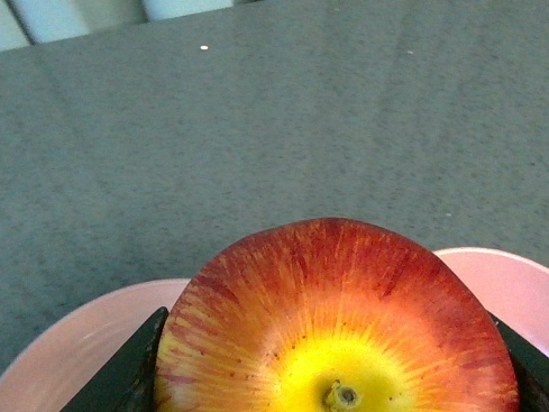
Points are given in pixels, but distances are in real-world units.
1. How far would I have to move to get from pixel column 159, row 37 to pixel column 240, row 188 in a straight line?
~221 millimeters
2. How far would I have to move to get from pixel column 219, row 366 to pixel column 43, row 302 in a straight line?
~261 millimeters
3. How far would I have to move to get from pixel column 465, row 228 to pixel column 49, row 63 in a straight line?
~409 millimeters
